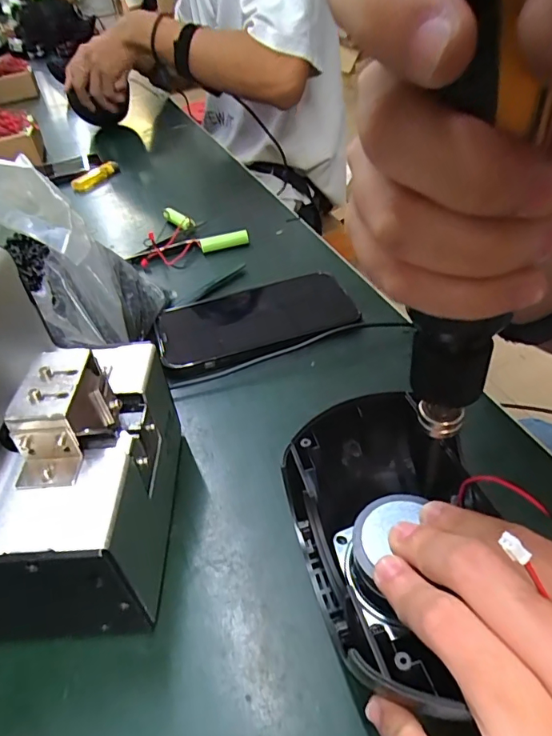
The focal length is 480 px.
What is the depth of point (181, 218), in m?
0.54
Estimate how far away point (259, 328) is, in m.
0.39
